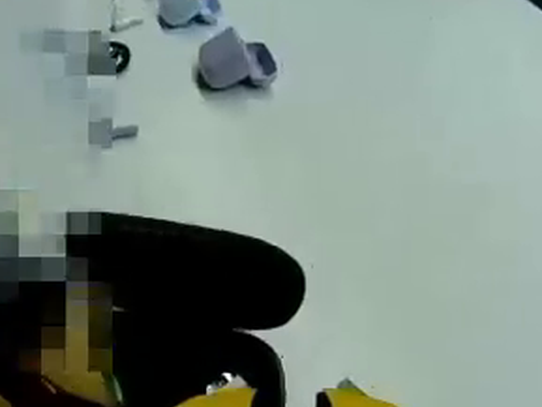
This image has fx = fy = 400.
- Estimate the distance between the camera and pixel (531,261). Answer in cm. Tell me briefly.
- About 23.3cm from the camera.
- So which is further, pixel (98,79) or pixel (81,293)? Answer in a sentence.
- It's pixel (98,79).
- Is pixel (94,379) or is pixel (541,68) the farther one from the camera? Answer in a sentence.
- The more distant is pixel (541,68).
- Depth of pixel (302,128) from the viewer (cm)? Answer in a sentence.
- Its depth is about 27.2cm.
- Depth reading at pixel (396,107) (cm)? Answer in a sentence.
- I'd estimate 30.9cm.
